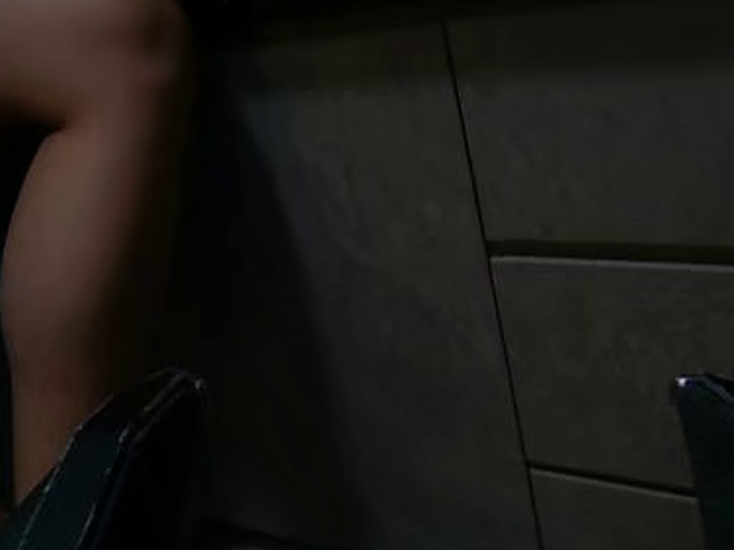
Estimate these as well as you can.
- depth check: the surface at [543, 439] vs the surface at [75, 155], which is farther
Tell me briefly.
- The surface at [543, 439], by depth.
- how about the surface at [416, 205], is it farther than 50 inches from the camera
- No
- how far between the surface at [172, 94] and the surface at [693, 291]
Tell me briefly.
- Roughly 15.4 inches in a straight line.
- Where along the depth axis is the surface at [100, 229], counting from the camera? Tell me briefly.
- Looks like 21.5 inches.
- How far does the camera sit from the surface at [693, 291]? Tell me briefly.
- About 21.7 inches.
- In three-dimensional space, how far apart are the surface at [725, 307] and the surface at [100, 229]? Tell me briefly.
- 17.1 inches
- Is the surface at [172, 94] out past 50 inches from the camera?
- No
